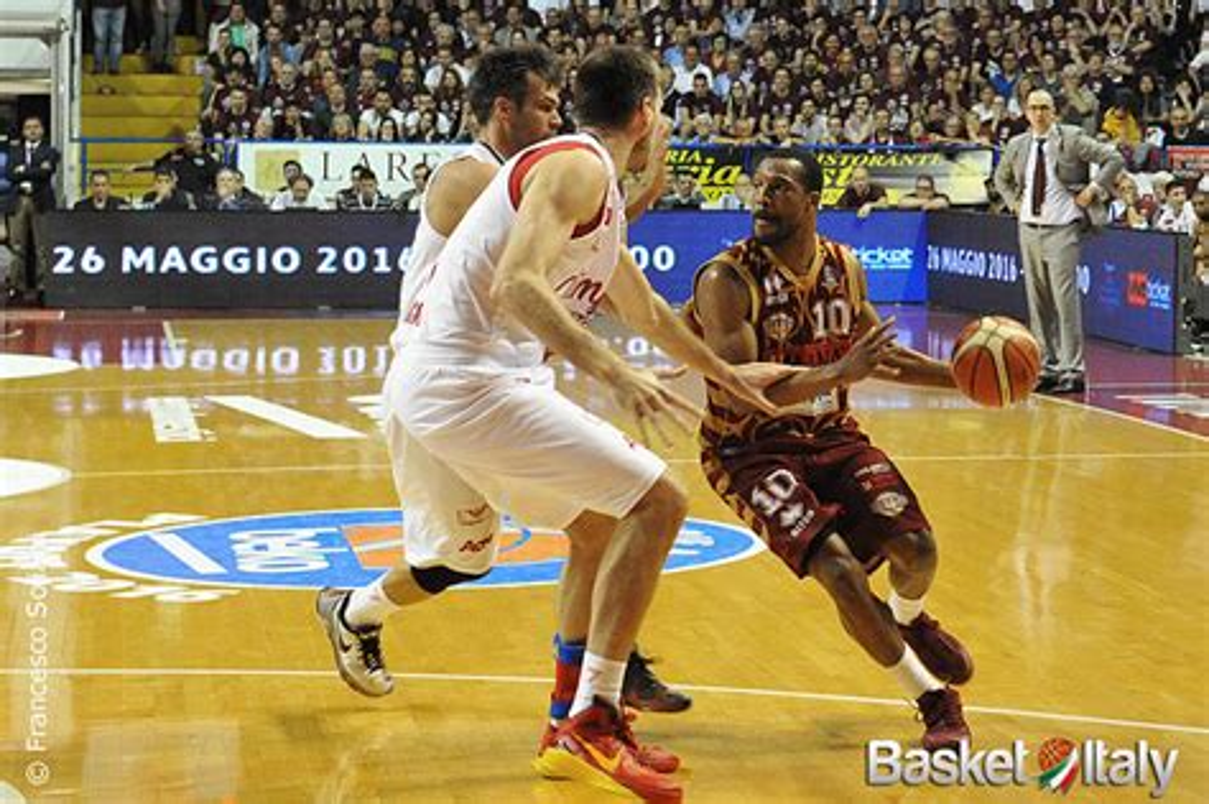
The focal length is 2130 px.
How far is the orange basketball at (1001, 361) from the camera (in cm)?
602.0
